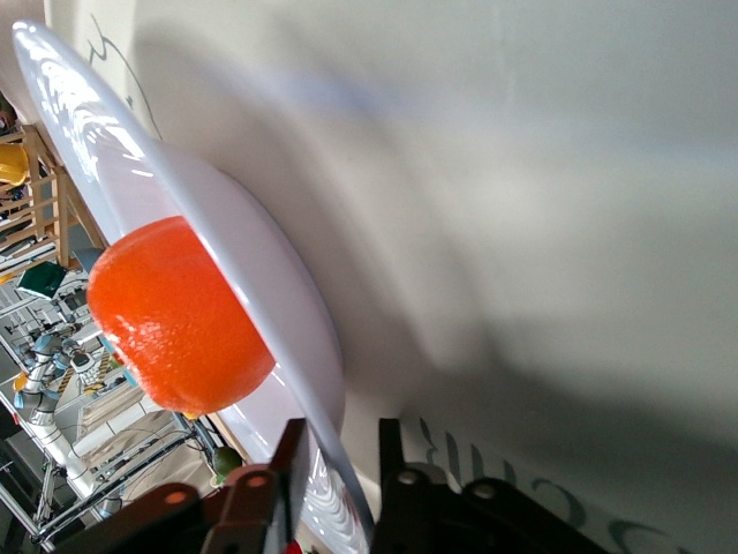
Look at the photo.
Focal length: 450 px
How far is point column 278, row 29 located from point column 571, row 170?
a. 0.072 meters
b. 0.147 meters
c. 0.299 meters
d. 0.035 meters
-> a.
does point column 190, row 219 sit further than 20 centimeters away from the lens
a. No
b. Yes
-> a.
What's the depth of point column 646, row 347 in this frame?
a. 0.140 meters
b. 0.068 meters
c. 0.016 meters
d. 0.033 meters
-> b.
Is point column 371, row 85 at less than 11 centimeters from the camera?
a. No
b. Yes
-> b.
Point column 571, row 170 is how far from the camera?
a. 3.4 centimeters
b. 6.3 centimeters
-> b.
